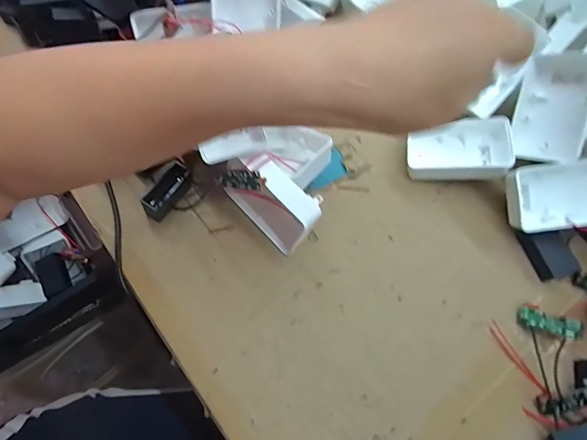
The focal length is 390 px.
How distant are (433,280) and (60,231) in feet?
1.480

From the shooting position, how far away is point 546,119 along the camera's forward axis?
1.250 feet

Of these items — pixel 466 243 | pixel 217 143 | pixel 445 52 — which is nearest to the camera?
pixel 445 52

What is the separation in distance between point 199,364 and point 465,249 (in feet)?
0.847

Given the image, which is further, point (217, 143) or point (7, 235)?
point (7, 235)

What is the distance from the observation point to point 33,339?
1.712ft

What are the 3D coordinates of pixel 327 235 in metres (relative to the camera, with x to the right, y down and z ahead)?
(0.031, 0.014, 0.362)

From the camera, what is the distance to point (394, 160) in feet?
1.333

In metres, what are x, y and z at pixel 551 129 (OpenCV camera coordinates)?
(0.238, -0.084, 0.378)

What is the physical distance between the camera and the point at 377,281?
35.0 cm

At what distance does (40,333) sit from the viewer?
52.0cm

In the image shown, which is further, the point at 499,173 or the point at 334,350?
the point at 499,173

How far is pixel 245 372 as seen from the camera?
0.991ft

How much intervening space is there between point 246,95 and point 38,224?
442 millimetres

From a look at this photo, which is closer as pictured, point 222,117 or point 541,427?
point 222,117

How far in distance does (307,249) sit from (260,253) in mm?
44

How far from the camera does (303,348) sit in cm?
31.6

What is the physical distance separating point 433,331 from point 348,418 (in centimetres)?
10.4

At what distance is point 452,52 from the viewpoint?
176 mm

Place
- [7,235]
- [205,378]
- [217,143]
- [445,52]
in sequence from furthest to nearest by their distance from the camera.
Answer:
1. [7,235]
2. [217,143]
3. [205,378]
4. [445,52]

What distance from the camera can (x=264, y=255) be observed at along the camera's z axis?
34.4 cm

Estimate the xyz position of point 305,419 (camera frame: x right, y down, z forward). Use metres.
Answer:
(0.008, 0.151, 0.295)

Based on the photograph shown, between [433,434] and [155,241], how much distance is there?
27.2cm
